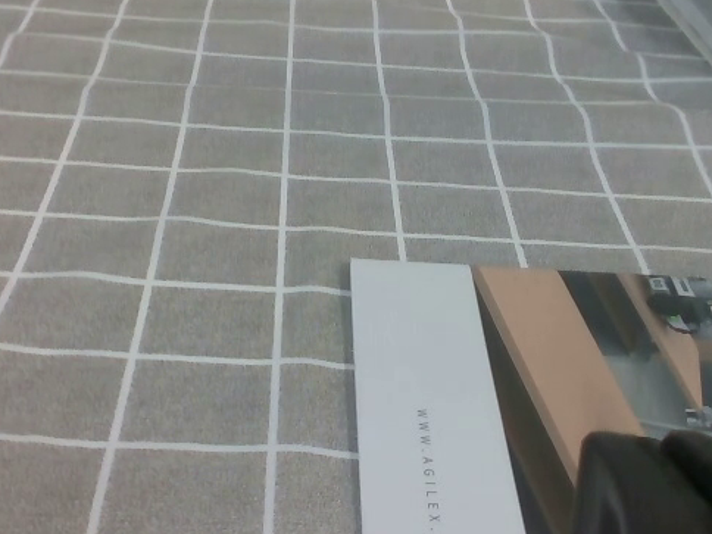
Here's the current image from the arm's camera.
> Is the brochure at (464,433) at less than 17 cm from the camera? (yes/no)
No
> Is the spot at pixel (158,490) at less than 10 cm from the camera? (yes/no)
No
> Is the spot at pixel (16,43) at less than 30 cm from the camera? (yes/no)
No
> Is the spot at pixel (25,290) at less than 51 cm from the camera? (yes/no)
Yes
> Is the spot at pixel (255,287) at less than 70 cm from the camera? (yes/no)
Yes
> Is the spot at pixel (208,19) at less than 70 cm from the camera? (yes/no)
Yes
